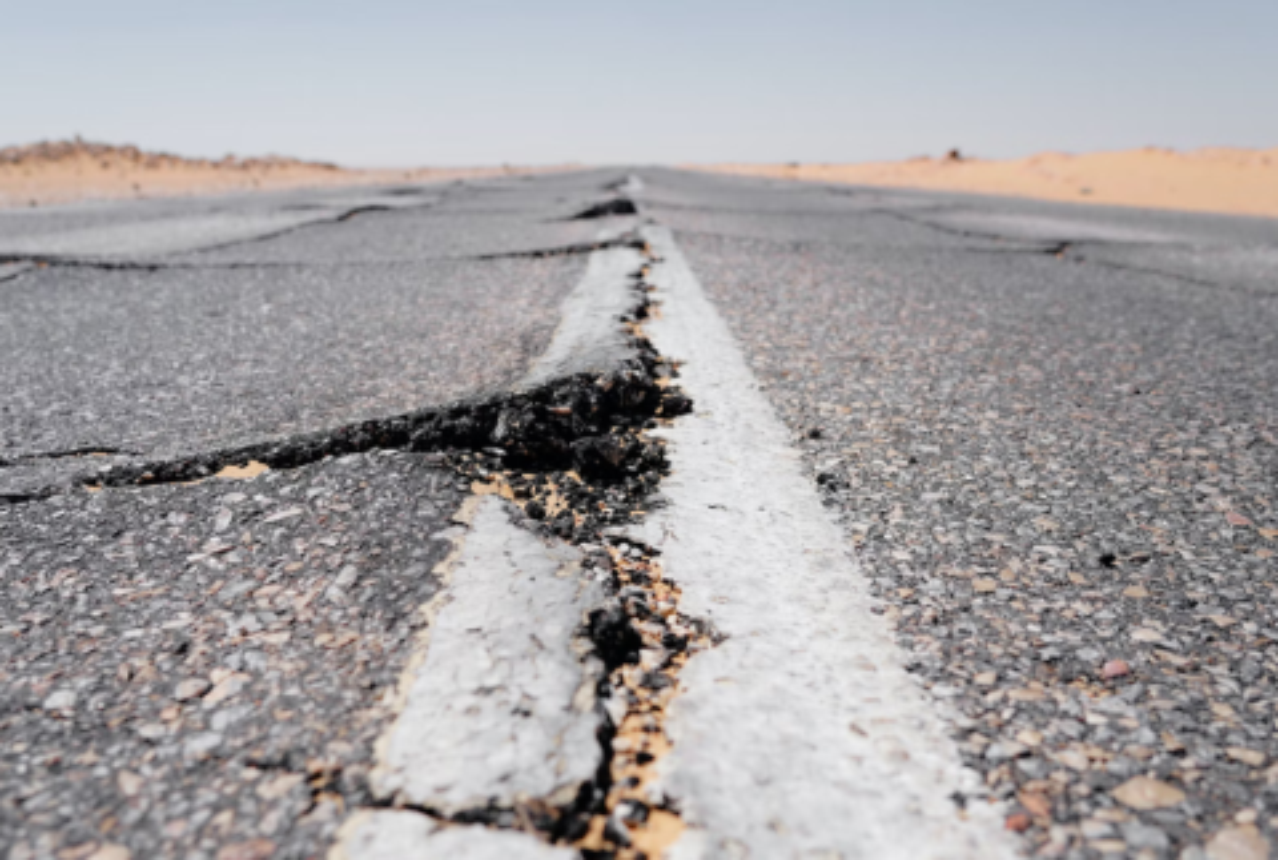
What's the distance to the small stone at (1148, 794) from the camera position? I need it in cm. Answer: 30.4 cm
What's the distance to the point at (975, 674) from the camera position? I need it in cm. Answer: 35.1 cm
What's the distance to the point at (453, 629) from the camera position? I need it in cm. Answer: 36.5 cm
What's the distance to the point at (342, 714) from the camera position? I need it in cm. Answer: 32.8 cm
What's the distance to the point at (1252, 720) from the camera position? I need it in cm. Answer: 33.3 cm
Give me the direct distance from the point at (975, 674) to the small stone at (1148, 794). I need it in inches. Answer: 2.4 in
